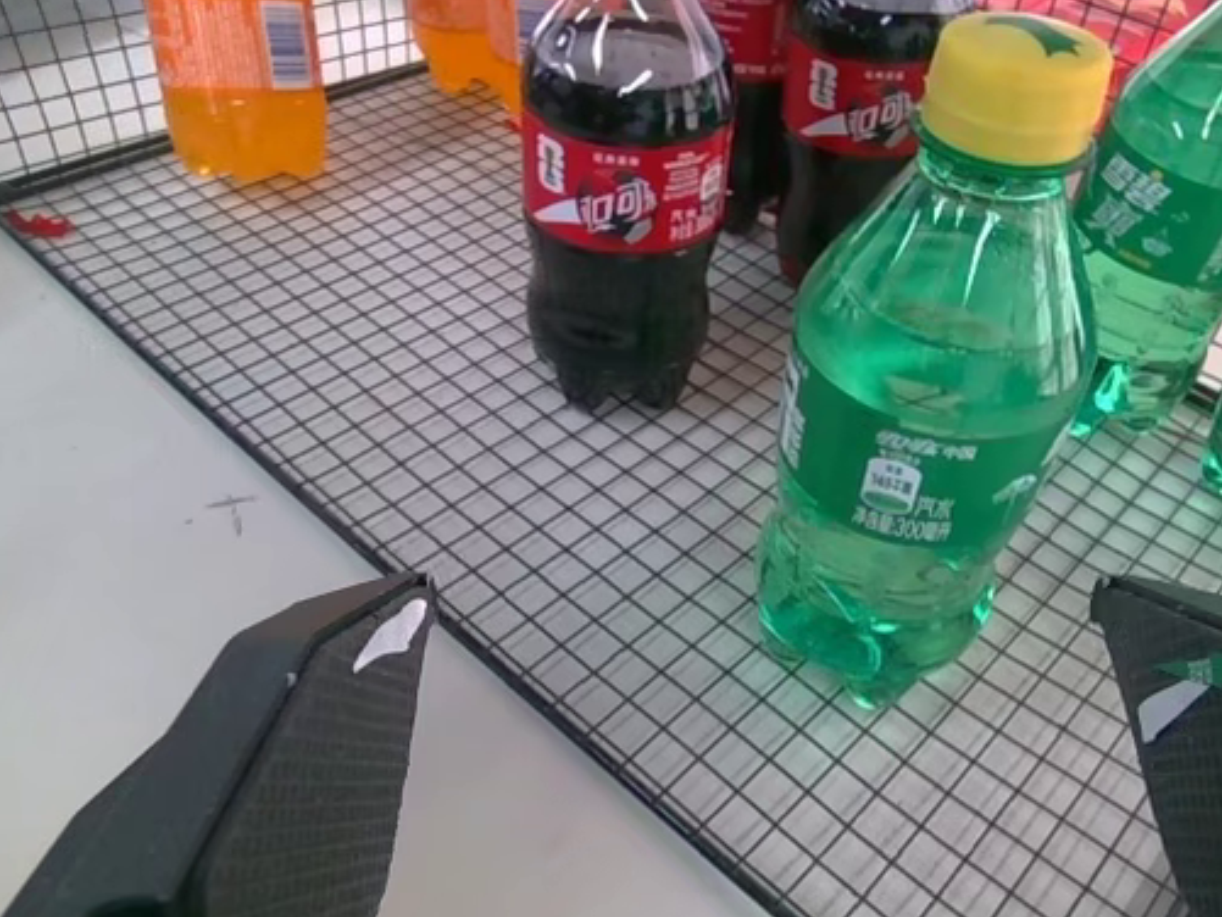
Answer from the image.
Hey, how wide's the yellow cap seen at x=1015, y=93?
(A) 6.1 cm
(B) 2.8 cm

B

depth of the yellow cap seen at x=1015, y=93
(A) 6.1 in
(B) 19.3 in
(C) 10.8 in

A

